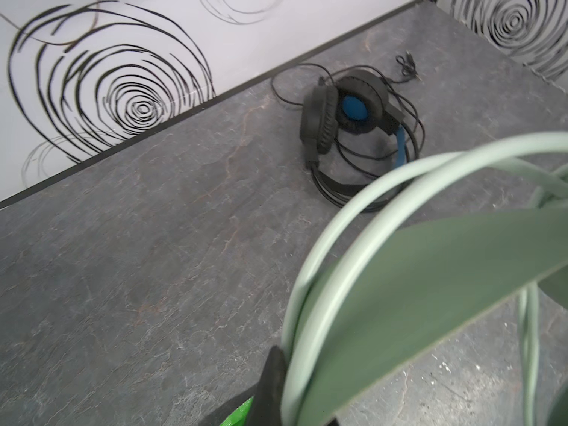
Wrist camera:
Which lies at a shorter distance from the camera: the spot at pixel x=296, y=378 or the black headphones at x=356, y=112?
the spot at pixel x=296, y=378
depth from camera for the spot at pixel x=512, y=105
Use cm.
48 cm
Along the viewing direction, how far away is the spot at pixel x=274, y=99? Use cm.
52 cm
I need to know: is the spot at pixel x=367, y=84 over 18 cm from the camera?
yep
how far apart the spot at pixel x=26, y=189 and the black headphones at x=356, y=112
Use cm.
63 cm
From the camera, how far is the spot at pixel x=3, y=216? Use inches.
18 in
